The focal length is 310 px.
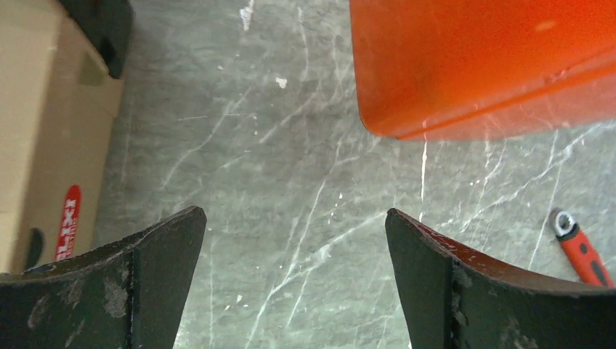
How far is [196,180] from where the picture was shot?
0.299m

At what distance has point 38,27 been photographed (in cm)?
11.7

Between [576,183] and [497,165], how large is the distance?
137 mm

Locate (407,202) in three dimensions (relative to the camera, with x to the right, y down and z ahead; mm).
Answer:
(115, 30, 358)

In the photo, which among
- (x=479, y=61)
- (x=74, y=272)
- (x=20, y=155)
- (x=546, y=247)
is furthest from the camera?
(x=546, y=247)

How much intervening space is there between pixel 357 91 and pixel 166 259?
0.292 m

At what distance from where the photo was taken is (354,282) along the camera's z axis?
0.331 m

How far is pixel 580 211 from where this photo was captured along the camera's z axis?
1.406 ft

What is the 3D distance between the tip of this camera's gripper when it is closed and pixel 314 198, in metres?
0.180

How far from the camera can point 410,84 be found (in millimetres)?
259

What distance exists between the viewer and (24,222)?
0.382ft

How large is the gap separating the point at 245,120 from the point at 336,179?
113mm

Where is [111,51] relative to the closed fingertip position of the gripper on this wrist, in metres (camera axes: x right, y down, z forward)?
(-0.105, -0.088, 0.027)

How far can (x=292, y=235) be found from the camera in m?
0.319

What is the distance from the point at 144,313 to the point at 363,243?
26.9cm

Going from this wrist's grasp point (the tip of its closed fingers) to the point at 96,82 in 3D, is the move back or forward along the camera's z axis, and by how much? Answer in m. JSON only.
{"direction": "forward", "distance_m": 0.026}

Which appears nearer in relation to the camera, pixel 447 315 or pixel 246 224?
pixel 447 315

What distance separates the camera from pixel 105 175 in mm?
279

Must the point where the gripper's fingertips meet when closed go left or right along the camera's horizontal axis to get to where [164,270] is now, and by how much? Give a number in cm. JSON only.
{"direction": "left", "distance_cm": 4.3}

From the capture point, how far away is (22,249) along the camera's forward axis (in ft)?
0.386

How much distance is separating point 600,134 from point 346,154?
0.405m

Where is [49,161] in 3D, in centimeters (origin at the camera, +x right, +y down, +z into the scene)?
(-10.6, -0.6, 12.7)

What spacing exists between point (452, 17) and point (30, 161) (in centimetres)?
24.1

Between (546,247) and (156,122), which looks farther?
(546,247)

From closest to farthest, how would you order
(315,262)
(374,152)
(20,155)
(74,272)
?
(74,272) < (20,155) < (315,262) < (374,152)

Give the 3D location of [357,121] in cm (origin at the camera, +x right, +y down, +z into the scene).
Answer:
(5.7, -6.2, 35.1)

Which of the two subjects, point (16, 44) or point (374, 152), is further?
point (374, 152)
